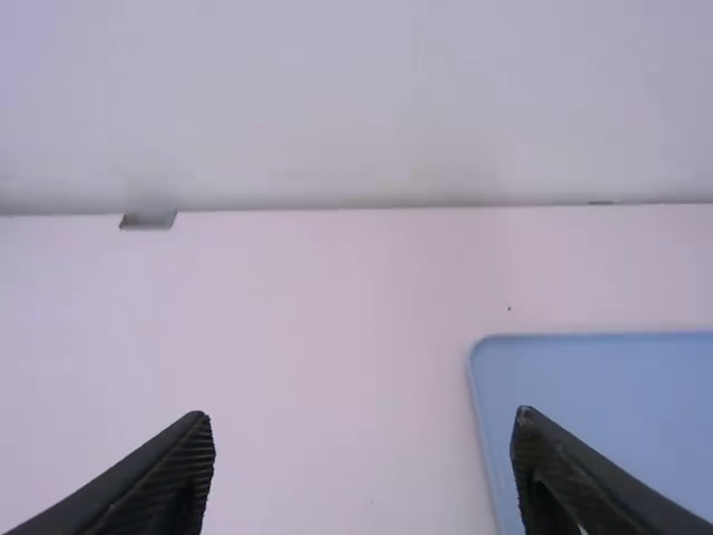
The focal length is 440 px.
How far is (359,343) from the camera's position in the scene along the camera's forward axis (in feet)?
1.364

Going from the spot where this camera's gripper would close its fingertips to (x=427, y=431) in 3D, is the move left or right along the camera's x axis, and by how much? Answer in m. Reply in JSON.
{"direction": "right", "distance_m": 0.056}

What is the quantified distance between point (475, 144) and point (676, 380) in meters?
0.309

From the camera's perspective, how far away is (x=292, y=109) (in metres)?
0.468

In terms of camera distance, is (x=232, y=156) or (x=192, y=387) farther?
(x=232, y=156)

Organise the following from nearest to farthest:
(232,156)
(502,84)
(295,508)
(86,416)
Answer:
(295,508) < (86,416) < (502,84) < (232,156)

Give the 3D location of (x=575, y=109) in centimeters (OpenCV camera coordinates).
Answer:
(23.7, -17.8, 47.2)

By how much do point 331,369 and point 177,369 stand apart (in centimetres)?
14.0

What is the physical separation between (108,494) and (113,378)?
0.383 meters

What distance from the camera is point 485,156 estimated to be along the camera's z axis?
0.514 metres

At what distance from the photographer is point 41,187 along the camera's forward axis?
538 mm

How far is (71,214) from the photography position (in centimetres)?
56.6

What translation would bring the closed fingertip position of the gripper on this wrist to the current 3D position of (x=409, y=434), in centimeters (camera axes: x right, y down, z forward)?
(4.1, 9.7, 26.1)

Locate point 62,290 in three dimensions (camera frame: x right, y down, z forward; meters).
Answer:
(-0.313, 0.019, 0.459)

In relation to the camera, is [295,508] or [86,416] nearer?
[295,508]

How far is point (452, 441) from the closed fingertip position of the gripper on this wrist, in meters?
0.287

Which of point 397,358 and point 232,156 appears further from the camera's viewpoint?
point 232,156

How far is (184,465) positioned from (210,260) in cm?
43.3

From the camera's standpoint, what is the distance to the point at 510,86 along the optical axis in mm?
453

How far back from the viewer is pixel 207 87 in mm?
448

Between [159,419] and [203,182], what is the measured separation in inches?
11.45

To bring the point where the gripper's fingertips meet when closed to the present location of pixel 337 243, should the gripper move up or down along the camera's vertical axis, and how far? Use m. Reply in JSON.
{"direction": "up", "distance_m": 0.069}

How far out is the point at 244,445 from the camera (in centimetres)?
35.0

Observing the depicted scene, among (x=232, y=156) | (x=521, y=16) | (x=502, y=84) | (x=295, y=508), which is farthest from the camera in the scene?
(x=232, y=156)

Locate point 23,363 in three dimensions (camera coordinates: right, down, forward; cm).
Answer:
(-30.8, 8.4, 39.9)

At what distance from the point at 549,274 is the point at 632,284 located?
0.283 ft

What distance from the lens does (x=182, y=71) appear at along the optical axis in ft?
1.432
